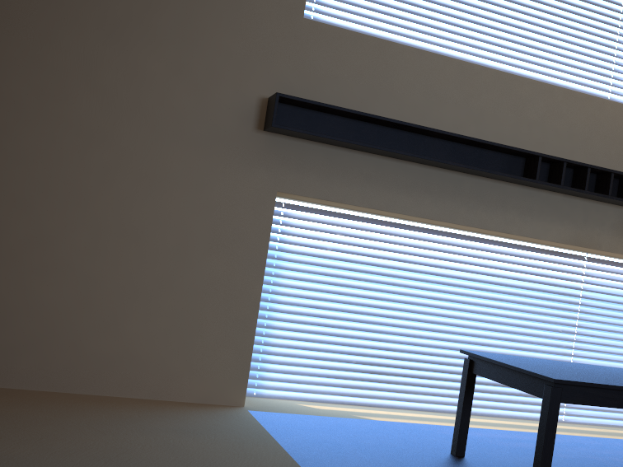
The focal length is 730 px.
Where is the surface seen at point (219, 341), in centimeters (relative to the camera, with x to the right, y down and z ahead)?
(-58, 68, 461)

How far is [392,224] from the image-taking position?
5.35m

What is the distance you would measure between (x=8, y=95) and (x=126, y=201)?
0.87 m

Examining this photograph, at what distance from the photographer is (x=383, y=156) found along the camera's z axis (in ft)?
16.2

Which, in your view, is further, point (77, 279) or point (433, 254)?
point (433, 254)

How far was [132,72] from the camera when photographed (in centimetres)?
444

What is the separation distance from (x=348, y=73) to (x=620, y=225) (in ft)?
8.03

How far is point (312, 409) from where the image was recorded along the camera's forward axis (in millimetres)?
4881

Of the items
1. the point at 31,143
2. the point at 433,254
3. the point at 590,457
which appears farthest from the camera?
the point at 433,254

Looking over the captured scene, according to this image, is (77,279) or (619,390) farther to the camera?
(77,279)

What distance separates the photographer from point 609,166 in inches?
217

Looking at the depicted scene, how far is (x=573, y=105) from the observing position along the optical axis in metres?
5.41

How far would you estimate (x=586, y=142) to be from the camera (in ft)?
17.9

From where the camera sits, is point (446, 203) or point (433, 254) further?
point (433, 254)

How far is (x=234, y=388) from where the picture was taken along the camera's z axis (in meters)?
4.64

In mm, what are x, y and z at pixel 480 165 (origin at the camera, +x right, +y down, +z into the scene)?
(1190, -477, 5135)

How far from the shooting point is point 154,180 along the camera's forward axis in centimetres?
449

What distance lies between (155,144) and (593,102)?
3253mm

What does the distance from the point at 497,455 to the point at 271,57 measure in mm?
2836

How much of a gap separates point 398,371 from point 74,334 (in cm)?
233

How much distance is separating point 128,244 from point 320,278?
55.5 inches

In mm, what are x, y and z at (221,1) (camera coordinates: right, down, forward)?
(-560, -1445, 4605)

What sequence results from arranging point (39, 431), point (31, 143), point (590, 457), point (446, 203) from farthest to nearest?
point (446, 203)
point (590, 457)
point (31, 143)
point (39, 431)
